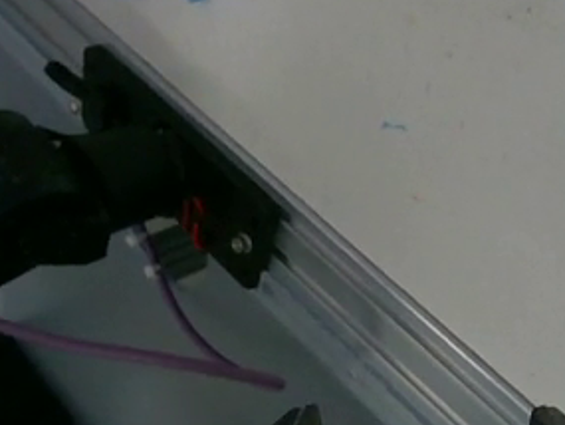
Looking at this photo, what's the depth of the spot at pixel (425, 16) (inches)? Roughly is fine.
Approximately 14 inches.
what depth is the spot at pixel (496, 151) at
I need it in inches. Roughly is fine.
Depth: 13 inches.
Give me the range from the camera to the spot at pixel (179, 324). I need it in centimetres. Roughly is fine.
Estimated at 63 centimetres.
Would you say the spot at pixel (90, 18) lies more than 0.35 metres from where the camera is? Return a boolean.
true
